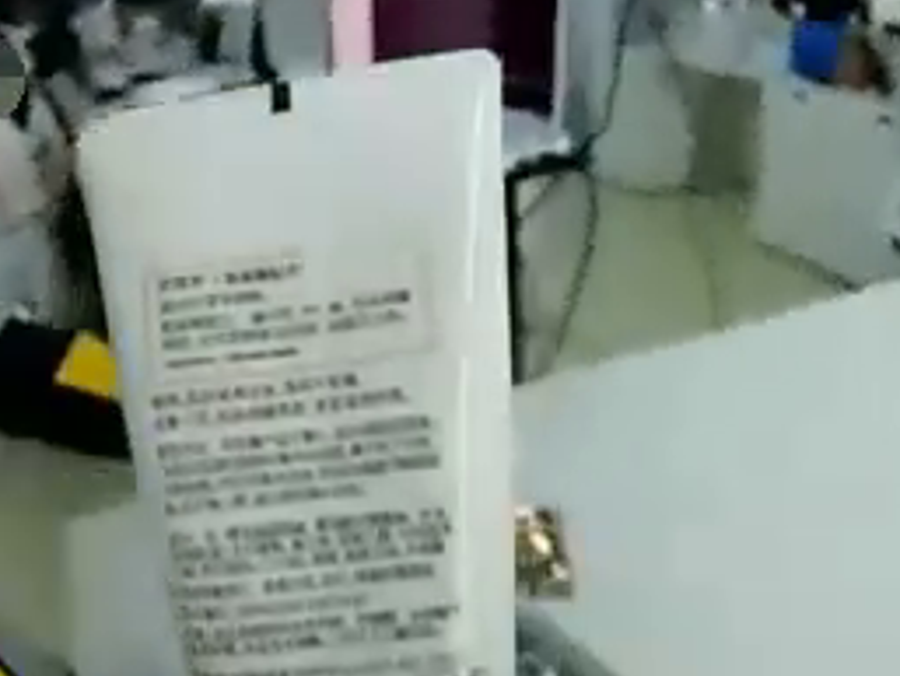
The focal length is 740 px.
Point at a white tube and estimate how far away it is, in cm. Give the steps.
Pixel: (306, 253)
Edge pixels: (174, 596), (514, 584)
Apparent size = sqrt((514 - 174)**2 + (596 - 584)**2) = 340 px
Actual size ~ 4.3 cm
Depth = focal length * actual size / apparent size = 740 * 4.3 / 340 = 9.4 cm
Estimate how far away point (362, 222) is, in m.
0.09
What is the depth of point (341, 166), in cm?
8.6
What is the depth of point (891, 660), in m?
0.27
